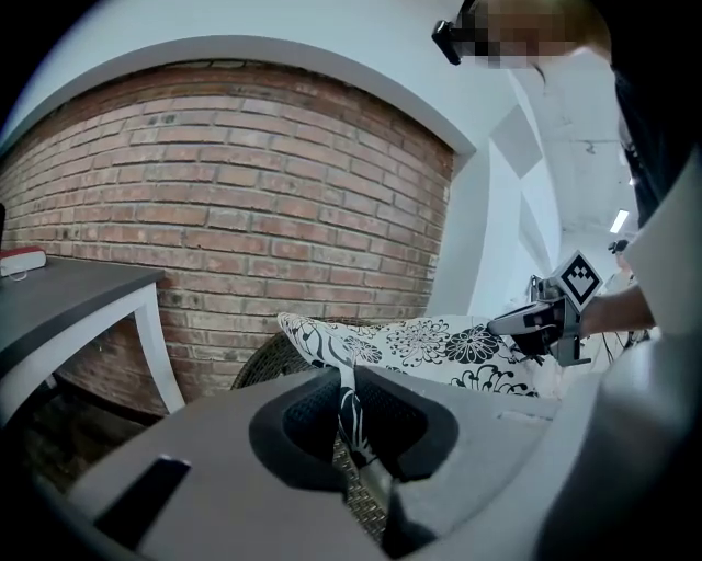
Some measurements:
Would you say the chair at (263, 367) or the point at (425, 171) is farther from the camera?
The point at (425, 171) is farther.
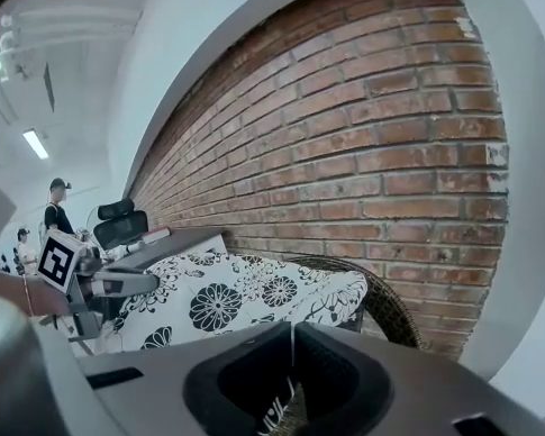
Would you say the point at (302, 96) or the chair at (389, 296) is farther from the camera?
The point at (302, 96) is farther.
